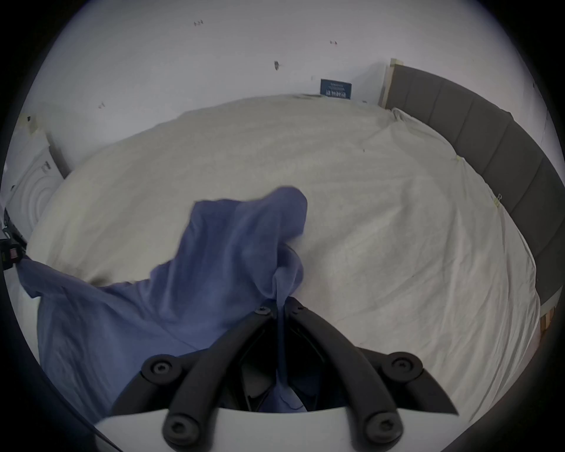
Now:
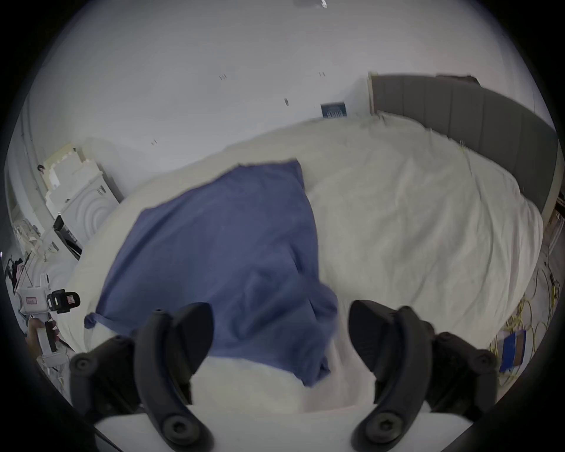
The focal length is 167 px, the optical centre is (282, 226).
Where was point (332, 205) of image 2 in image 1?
hidden
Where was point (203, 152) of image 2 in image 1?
[156, 119]
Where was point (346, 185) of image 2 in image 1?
[375, 277]
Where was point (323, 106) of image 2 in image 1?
[324, 81]
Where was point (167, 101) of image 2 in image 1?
[124, 53]
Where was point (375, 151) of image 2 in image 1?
[412, 181]
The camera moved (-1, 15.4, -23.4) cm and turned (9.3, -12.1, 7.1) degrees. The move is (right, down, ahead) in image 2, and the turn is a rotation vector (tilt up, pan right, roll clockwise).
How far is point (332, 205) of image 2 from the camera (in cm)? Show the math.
Match in image 1: hidden, so can't triangulate
Depth: about 31.9 cm
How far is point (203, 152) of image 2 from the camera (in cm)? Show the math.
Match in image 1: (156, 119)
Lens distortion: too large to triangulate
Depth: about 102.4 cm
